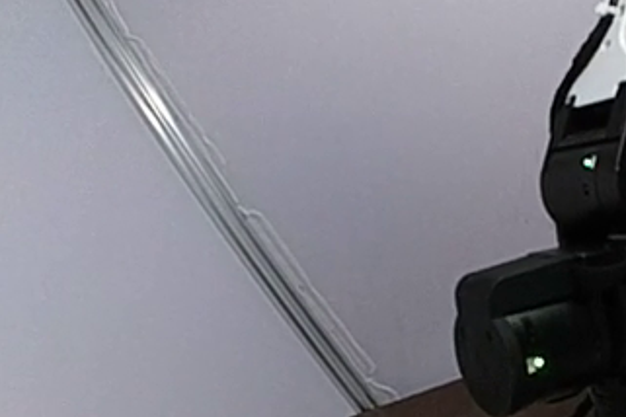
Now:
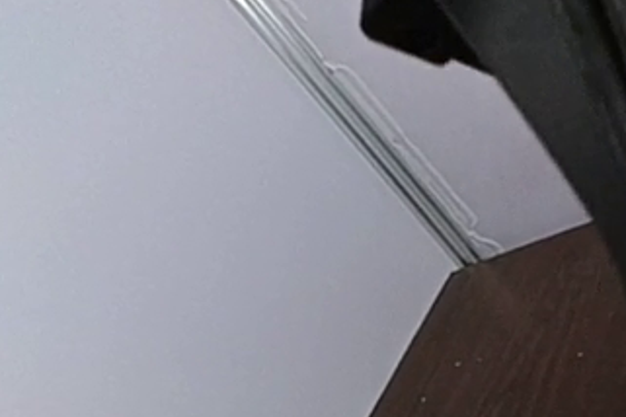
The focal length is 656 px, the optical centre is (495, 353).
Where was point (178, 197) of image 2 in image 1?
[96, 327]
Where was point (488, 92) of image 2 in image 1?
[391, 245]
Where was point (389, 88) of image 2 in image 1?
[298, 236]
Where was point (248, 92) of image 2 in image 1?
[166, 230]
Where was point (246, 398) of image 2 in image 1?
out of view
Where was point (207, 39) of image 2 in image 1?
[132, 174]
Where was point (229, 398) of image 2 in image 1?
out of view
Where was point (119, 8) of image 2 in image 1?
[54, 133]
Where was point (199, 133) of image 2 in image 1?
[119, 266]
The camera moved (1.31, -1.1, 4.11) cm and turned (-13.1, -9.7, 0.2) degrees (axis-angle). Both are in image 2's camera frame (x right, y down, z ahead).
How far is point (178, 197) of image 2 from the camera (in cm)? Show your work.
Same point in image 1: (96, 327)
Lens distortion: too large to triangulate
Estimated depth ≈ 68.8 cm
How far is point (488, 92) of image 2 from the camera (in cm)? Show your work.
Same point in image 1: (391, 245)
Lens distortion: too large to triangulate
Estimated depth ≈ 81.2 cm
